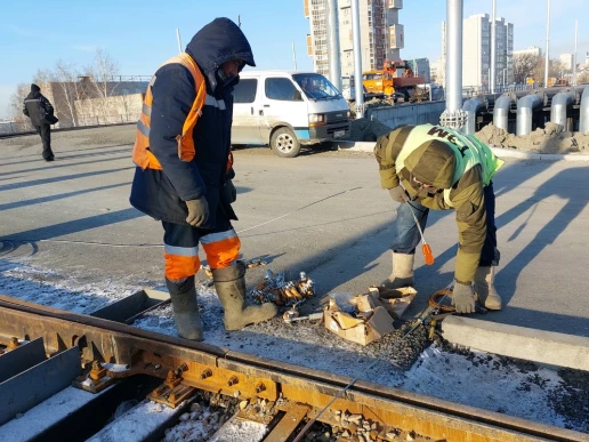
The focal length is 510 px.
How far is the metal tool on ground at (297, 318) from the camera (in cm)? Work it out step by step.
Opposite edges: (282, 317), (323, 313)
Actual span ≈ 30.0 cm
Apparent span = √((323 - 282)² + (317 - 313)²) = 41 px
Depth = focal length · actual span / apparent span = 510 · 30.0 / 41 = 373.2 cm
